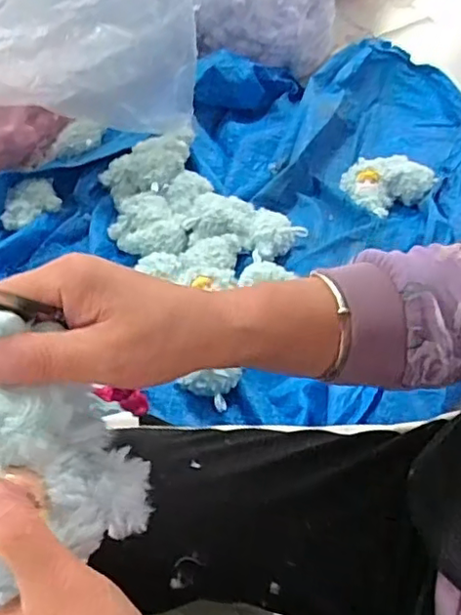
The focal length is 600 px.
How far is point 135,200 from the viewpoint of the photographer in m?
1.200

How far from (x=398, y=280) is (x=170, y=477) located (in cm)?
20.7

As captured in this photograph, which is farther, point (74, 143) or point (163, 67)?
point (74, 143)

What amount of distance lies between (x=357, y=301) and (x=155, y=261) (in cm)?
78.2

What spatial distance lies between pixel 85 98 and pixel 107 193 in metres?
0.195

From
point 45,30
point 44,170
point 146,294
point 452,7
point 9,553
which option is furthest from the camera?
point 452,7

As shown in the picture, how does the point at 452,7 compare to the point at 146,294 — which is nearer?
the point at 146,294

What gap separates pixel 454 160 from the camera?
4.240 feet

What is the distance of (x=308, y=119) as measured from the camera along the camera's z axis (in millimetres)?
1270

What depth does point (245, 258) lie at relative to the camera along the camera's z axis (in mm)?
1140

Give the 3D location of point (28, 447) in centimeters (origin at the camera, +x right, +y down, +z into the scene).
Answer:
(-9.4, 6.5, 27.0)

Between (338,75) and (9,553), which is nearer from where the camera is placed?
(9,553)

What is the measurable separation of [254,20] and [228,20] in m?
0.059

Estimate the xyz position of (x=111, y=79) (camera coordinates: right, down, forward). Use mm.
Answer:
(-226, -426, 1150)

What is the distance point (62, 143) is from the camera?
1.334 m

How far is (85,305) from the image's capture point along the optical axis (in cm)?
28.4

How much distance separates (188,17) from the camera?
1185 mm

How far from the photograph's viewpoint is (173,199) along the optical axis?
3.980ft

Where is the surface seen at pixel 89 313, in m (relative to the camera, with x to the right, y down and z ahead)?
(-0.068, 0.003, 0.284)

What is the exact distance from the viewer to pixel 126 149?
4.138 ft

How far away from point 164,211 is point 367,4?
37.23 inches

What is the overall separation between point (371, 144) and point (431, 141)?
12.9 centimetres

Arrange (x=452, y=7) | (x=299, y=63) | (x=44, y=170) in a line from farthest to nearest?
(x=452, y=7) → (x=299, y=63) → (x=44, y=170)
